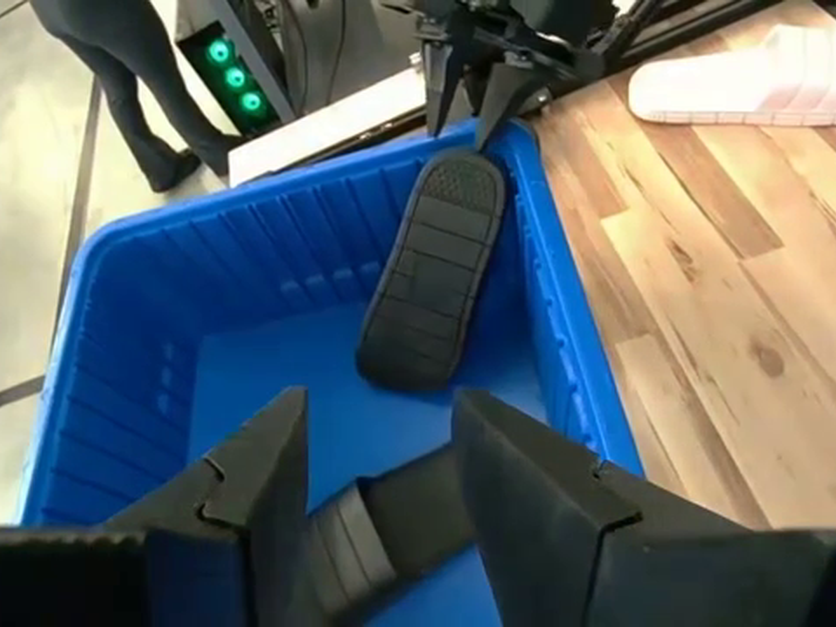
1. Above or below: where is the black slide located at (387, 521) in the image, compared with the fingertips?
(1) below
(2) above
1
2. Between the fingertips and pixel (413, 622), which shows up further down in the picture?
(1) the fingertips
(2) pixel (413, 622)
2
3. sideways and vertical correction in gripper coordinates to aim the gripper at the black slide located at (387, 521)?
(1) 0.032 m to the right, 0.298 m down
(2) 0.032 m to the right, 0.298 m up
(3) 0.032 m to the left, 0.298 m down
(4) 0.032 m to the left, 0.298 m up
1
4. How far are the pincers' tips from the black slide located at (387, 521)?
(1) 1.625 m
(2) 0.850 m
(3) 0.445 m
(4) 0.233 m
3
